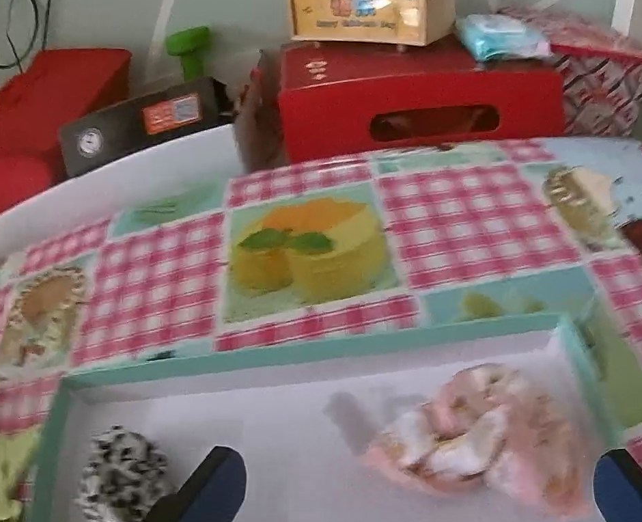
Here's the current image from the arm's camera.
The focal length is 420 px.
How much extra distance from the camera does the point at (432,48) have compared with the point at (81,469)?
28.6 cm
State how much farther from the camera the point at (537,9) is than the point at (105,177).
14.8 cm
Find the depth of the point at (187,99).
39.4 cm
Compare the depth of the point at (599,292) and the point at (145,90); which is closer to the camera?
The point at (599,292)
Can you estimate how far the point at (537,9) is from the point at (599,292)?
59.2 cm
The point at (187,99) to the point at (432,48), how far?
30.6 cm
